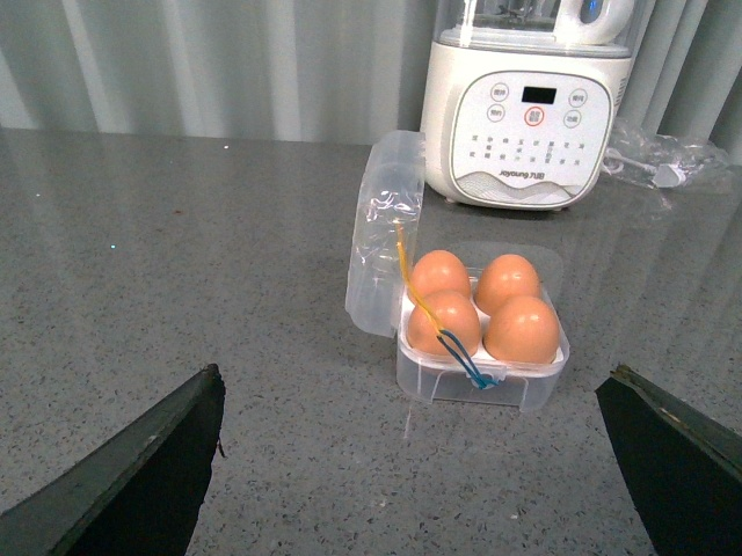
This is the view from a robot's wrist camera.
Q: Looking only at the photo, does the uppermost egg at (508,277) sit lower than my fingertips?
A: No.
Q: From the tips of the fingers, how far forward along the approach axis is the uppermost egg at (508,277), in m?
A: It's 0.176m.
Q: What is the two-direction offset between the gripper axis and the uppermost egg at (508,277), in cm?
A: Go 7.8cm right and 7.1cm down.
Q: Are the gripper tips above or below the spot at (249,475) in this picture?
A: The gripper tips appear above the spot at (249,475) in the picture.
